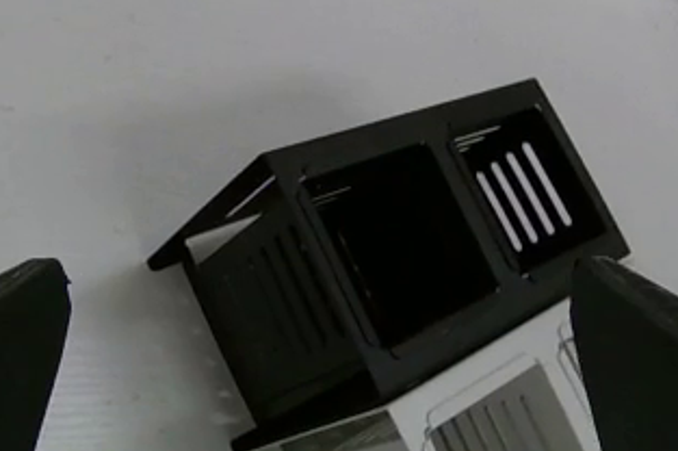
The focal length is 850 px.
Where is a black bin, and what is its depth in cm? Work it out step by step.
Position in the image: (390, 246)
Edges: (213, 329), (579, 161)
Span in the image = sqrt((579 - 213)^2 + (329 - 161)^2) = 403 px
Real span: about 20.8 cm
Distance = focal length * real span / span in the image = 850 * 20.8 / 403 = 43.9 cm
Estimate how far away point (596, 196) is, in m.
0.444
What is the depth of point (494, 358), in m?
0.358
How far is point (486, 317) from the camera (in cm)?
36.7
